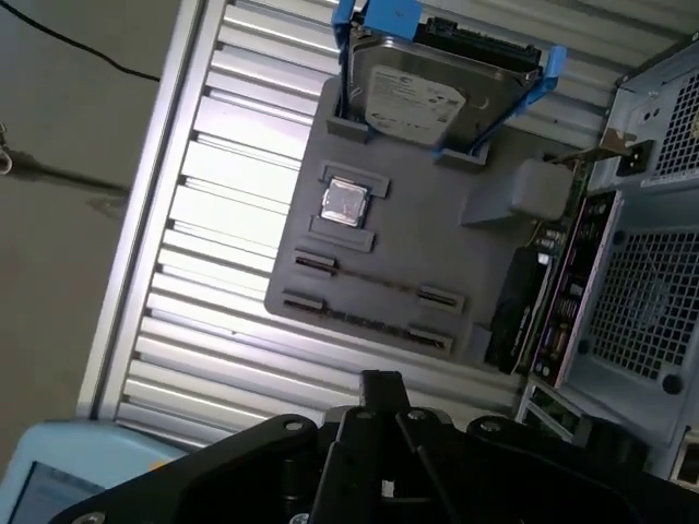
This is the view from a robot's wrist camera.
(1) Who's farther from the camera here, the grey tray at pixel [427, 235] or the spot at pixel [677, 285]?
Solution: the grey tray at pixel [427, 235]
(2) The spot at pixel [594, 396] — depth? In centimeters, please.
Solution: 28.2 cm
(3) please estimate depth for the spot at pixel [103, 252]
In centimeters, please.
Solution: 116.4 cm
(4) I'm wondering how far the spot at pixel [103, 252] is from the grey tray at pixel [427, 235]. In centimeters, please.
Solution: 108.6 cm
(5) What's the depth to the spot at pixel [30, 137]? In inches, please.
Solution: 45.0 in
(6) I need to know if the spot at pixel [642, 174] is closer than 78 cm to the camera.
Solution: yes
